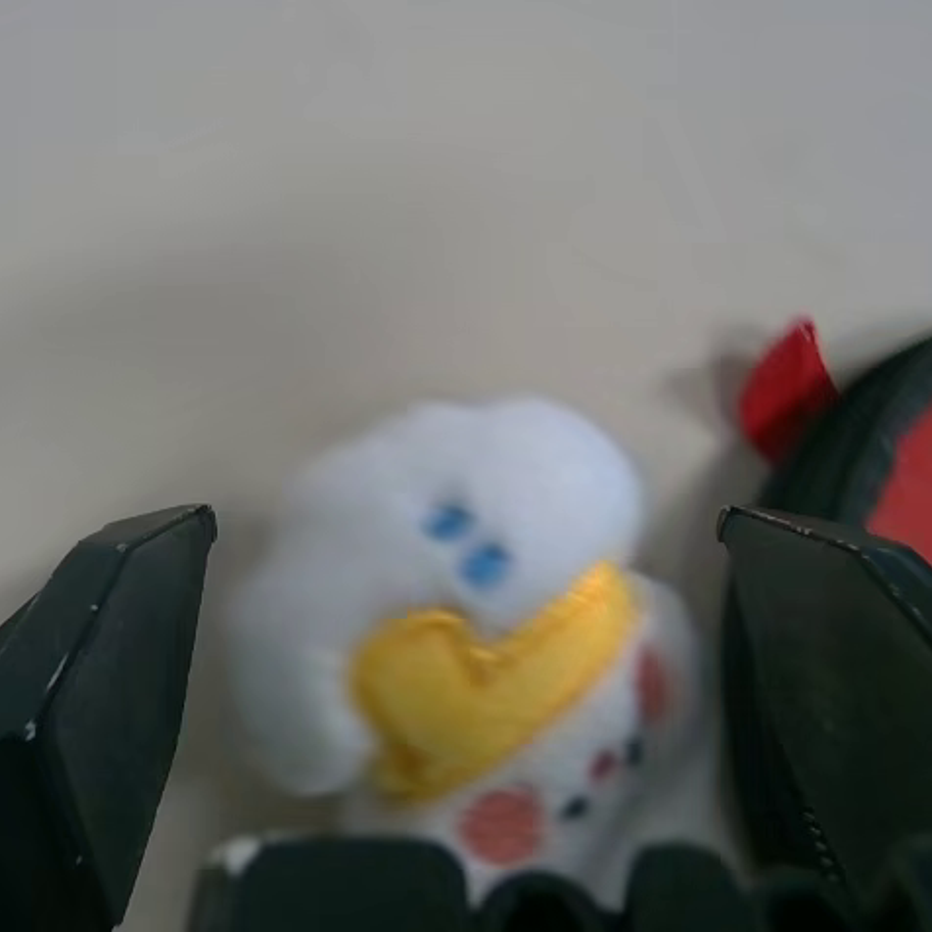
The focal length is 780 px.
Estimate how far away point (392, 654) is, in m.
0.10
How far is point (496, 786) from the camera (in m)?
0.10
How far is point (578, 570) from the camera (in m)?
0.11
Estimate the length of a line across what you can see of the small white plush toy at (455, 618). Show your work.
True span ≈ 6.9 cm
Edge pixels: (276, 524), (690, 741)
Span in the image = √((690 − 276)² + (741 − 524)²) = 467 px
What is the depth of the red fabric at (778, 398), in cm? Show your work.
True span ≈ 2.1 cm
Edge pixels: (745, 435), (820, 355)
Span in the image = √((820 − 745)² + (435 − 355)²) = 110 px
Distance = focal length × true span ÷ span in the image = 780 × 2.1 ÷ 110 = 14.9 cm
